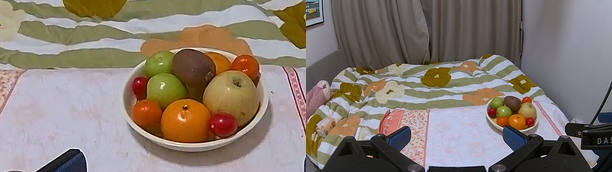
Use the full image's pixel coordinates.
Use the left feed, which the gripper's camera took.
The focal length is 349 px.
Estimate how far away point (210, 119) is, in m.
0.41
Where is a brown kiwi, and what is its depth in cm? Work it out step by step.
Pixel: (193, 66)
Opposite edges: (183, 84), (201, 52)
Apparent size = √((201 − 183)² + (84 − 52)²) = 37 px
Actual size ≈ 4.8 cm
Distance from the camera = focal length × actual size / apparent size = 349 × 4.8 / 37 = 45.3 cm
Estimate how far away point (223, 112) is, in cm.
41.6
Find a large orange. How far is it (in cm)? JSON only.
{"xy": [185, 121], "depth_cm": 40.0}
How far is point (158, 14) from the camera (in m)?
1.01
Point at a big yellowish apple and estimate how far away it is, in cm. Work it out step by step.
Pixel: (230, 99)
Opposite edges: (208, 85), (258, 107)
Apparent size = √((258 − 208)² + (107 − 85)²) = 55 px
Actual size ≈ 6.8 cm
Distance from the camera = focal length × actual size / apparent size = 349 × 6.8 / 55 = 43.1 cm
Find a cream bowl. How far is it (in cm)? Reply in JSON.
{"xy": [195, 144], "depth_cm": 39.0}
